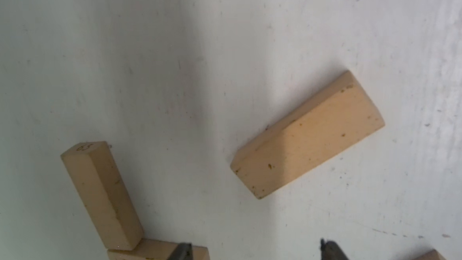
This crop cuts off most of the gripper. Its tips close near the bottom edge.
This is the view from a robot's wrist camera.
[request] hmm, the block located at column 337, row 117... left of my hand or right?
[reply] Right
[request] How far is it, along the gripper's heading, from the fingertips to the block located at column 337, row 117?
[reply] 3.8 centimeters
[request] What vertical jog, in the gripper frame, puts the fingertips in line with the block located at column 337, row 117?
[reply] 3.2 centimeters up
